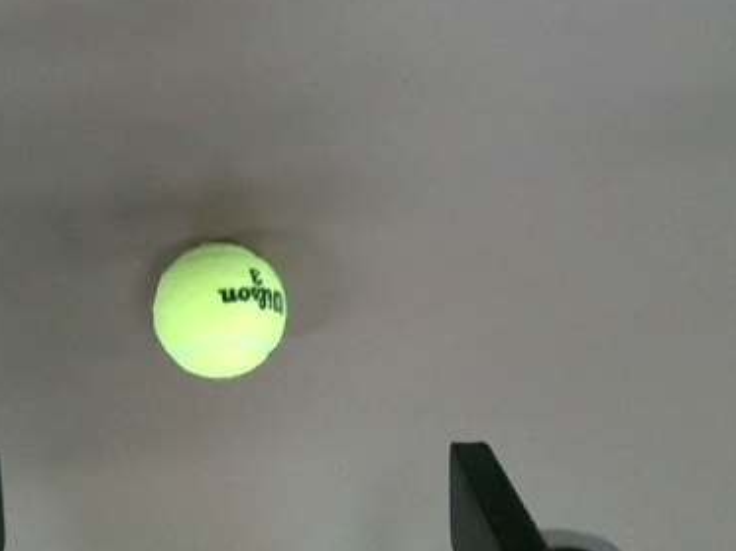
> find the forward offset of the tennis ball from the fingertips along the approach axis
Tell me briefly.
Looks like 19.0 cm.
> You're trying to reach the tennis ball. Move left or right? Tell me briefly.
Left, that's it.
